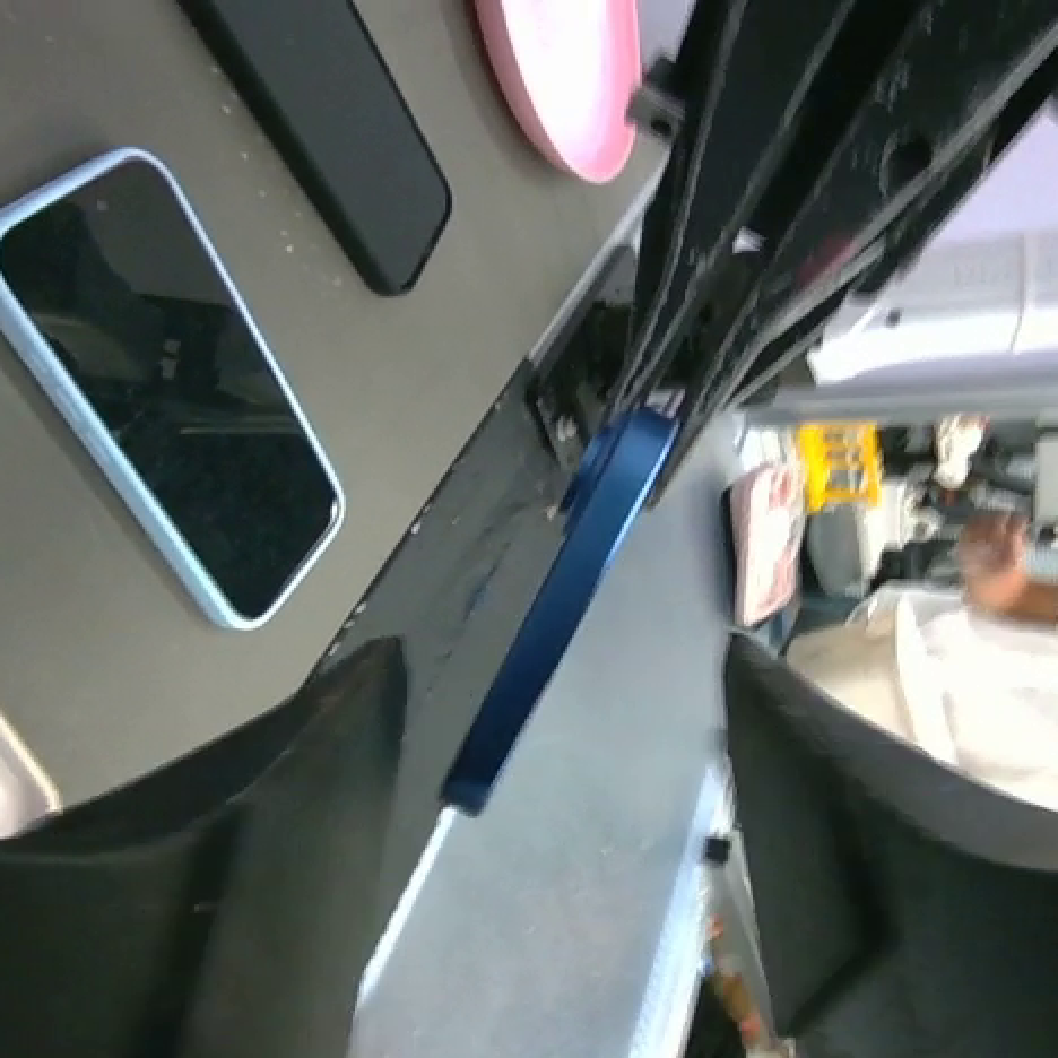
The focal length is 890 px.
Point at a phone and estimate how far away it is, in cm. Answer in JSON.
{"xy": [98, 272], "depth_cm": 25.7}
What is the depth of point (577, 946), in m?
0.575
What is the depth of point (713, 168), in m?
0.162
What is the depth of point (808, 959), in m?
0.093
